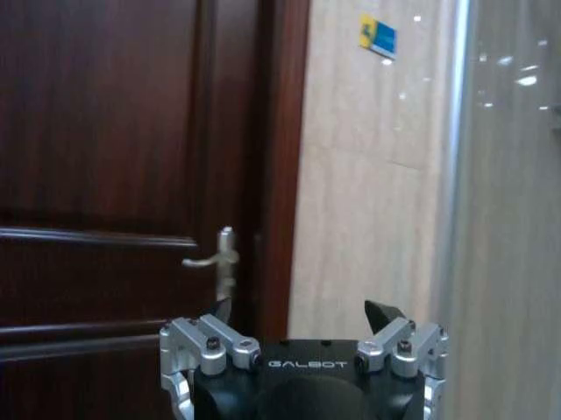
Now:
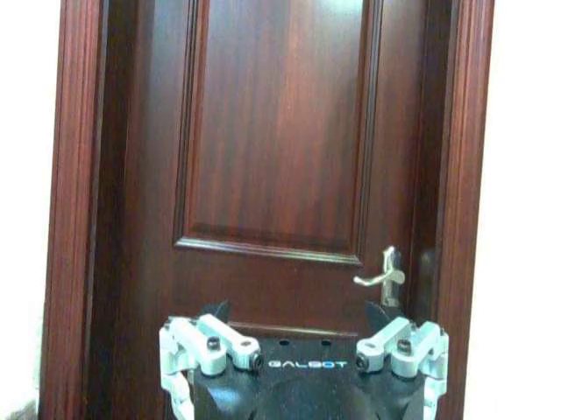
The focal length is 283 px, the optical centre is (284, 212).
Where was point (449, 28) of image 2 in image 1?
[275, 20]
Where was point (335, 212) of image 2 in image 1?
[166, 193]
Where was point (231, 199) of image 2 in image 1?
[27, 175]
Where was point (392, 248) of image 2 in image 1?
[227, 228]
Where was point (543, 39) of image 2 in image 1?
[349, 49]
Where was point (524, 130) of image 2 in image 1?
[336, 124]
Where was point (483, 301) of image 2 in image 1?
[303, 273]
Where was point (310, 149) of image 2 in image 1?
[136, 123]
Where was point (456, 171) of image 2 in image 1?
[278, 156]
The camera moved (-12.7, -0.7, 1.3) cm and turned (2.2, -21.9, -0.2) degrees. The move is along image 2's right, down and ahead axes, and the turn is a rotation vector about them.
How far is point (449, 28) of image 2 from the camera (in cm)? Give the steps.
In image 1: (275, 20)
Lens distortion: small, but non-square pixels can throw off triangulation
Depth ~ 59.1 cm
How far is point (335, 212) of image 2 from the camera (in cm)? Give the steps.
In image 1: (166, 193)
Lens distortion: small
Corrected for the turn = (166, 193) rotated by (-2.2, 21.9, 0.2) degrees = (281, 205)
Shift in x = 281 - 335 = -54 px
Pixels from centre = 281 - 284 = -3 px
Depth = (focal length * move right - pixels from centre * move ahead) / shift = (283 * (-12.7) - (-3) * 1.3) / (-54) = (-3594.1 - (-3.9)) / (-54) = -3590.2 / (-54) = 66.5 cm
